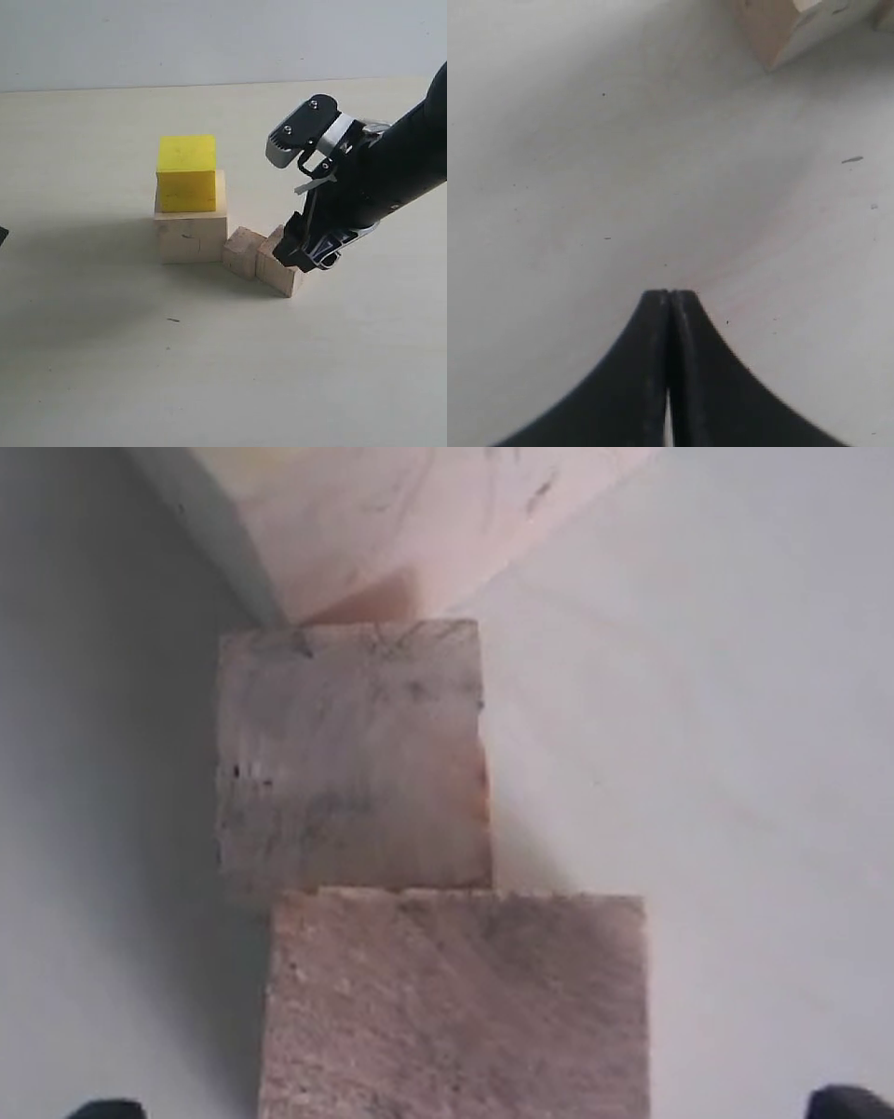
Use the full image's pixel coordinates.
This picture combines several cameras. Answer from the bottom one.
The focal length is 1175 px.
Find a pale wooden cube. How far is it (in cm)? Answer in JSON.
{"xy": [445, 448], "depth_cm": 15.5}
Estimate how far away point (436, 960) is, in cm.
14.8
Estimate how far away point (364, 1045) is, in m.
0.146
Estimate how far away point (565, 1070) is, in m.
0.145
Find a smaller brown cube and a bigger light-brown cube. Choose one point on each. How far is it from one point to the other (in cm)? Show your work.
Smaller brown cube: pixel (352, 756), depth ≈ 16.4 cm
Bigger light-brown cube: pixel (455, 1091), depth ≈ 14.5 cm
Difference in the image plane ≈ 4.5 cm
Depth difference = 16.4 - 14.5 = 1.9 cm
Total distance = sqrt(difference in the image plane^2 + depth difference^2) = sqrt(4.5^2 + 1.9^2) = 4.9 cm
